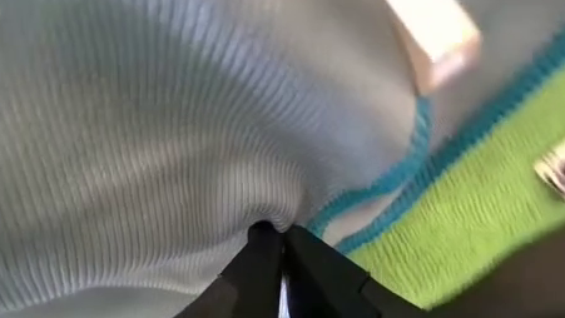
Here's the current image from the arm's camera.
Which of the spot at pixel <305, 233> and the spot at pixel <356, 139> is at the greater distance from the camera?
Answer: the spot at pixel <356, 139>
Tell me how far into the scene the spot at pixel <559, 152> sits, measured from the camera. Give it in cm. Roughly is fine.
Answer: 15 centimeters
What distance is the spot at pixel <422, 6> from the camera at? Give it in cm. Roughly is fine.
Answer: 12 centimeters
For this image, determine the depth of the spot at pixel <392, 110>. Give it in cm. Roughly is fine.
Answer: 13 centimeters
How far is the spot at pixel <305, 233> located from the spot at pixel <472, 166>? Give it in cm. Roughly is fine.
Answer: 8 centimeters
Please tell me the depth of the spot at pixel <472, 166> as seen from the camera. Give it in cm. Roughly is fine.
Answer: 14 centimeters
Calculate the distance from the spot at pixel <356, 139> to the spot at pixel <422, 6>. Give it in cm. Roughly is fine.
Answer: 4 centimeters
